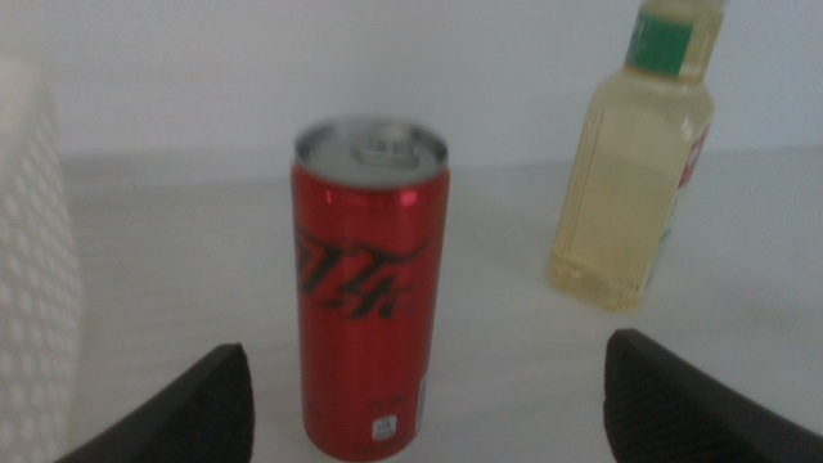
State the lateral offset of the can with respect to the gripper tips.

19 mm left

